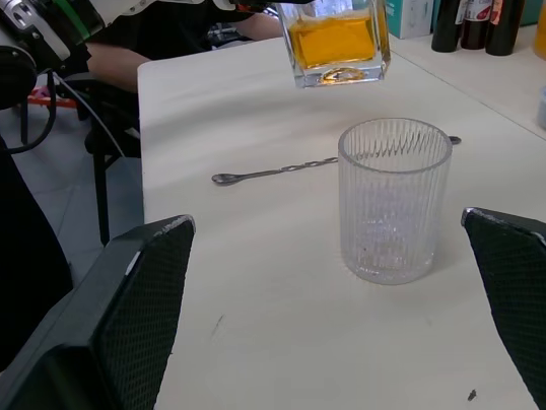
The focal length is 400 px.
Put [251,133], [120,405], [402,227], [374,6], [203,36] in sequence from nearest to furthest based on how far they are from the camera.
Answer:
[120,405], [402,227], [374,6], [251,133], [203,36]

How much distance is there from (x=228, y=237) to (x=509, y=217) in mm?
256

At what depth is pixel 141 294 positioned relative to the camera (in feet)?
0.235

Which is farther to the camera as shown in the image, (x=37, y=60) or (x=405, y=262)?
(x=37, y=60)

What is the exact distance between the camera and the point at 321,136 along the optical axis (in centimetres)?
43.1

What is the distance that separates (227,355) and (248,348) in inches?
0.50

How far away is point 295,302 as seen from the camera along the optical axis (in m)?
0.269

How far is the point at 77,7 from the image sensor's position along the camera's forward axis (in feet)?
1.135

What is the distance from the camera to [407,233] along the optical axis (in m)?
0.240

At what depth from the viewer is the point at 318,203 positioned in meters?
0.345

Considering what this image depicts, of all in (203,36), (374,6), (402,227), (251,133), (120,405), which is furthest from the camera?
(203,36)

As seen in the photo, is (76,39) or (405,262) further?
(76,39)

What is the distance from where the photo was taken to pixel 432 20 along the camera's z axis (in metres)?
0.641

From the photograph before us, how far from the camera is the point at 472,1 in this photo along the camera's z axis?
0.547 meters

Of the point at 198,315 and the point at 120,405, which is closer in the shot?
the point at 120,405

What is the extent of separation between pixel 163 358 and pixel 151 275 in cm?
1.8

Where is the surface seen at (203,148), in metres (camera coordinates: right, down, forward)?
(-0.075, -0.061, 0.436)

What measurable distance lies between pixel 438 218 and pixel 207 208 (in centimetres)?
19.4

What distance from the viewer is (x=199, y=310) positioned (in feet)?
0.894

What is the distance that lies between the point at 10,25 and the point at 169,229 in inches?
13.65

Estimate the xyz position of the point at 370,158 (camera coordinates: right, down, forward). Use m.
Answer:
(0.068, -0.032, 0.273)

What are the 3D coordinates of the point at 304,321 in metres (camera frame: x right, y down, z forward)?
(0.021, 0.075, 0.258)
